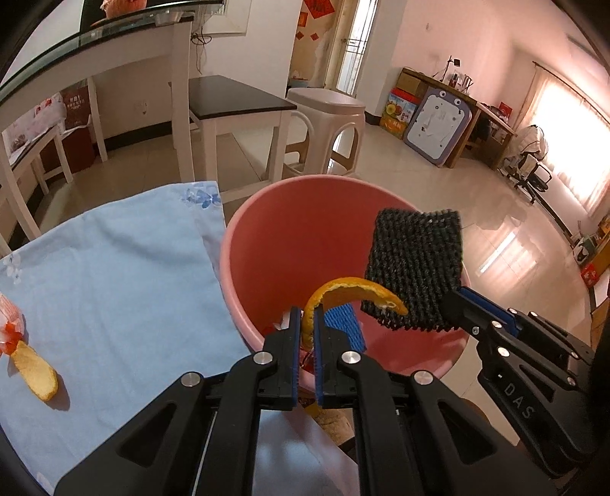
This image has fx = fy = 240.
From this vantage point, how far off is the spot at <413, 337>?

That's 200 mm.

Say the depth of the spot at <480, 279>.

Maybe 1002 mm.

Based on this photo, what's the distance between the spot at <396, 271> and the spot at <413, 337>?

I get 88 mm.

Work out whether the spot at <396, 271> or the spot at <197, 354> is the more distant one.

The spot at <396, 271> lies farther out.

